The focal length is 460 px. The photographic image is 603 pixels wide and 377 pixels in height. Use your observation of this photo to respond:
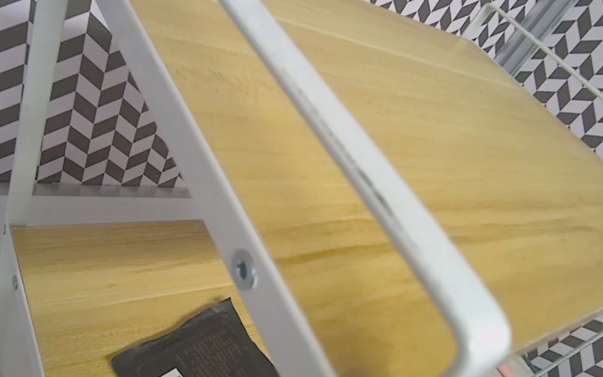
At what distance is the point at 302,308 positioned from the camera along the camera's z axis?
0.085m

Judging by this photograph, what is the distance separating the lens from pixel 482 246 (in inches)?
5.66

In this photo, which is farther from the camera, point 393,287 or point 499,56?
point 499,56

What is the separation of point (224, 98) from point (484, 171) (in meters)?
0.114

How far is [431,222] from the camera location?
0.076 meters

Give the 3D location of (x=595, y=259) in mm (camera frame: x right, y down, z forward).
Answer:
(106, 26, 187)

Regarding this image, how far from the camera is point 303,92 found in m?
0.086

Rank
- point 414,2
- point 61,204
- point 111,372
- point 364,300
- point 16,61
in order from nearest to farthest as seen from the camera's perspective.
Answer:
point 364,300, point 111,372, point 16,61, point 61,204, point 414,2

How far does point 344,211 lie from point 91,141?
46.6cm

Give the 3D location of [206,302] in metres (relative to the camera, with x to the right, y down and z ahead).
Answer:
(-0.064, 0.072, 0.296)

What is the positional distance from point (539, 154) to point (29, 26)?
40.2 centimetres

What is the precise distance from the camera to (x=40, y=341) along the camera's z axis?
215 millimetres

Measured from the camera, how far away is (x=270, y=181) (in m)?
0.107

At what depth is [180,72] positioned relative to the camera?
11.7 centimetres

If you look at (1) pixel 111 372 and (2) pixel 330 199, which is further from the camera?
(1) pixel 111 372

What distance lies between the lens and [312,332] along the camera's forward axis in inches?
3.26

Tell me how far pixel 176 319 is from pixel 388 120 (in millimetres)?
177

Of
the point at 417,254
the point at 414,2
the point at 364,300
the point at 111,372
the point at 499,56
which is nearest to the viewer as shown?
the point at 417,254

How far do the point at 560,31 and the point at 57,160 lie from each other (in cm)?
74.6

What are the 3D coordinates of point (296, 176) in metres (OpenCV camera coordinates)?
(-0.002, -0.002, 0.114)

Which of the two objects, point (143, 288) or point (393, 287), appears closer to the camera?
point (393, 287)

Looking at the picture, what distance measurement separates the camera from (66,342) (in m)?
0.223

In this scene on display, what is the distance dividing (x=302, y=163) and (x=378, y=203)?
48mm
